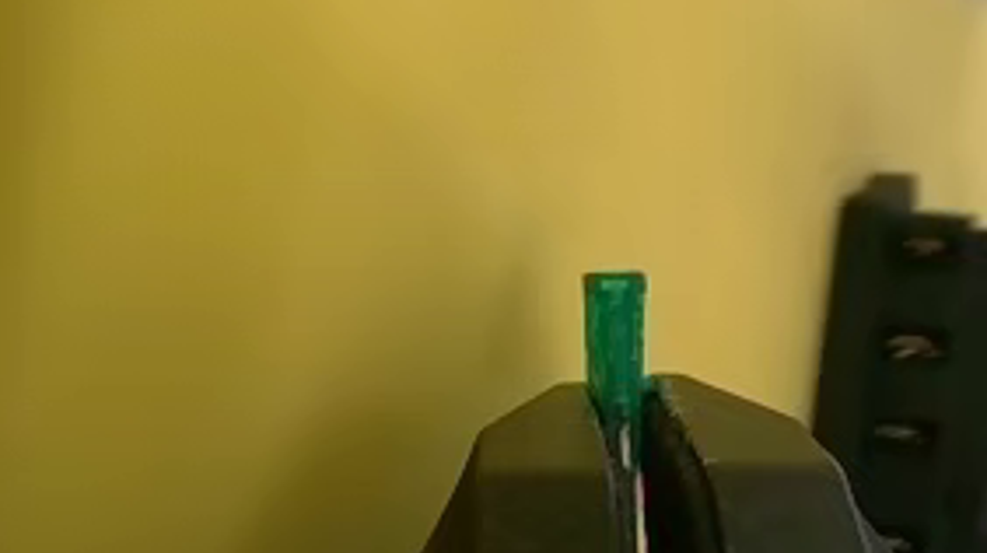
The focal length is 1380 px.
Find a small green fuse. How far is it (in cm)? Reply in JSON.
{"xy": [617, 337], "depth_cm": 9.3}
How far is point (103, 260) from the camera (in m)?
0.074
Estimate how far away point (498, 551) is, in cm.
7.1
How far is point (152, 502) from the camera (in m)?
0.078
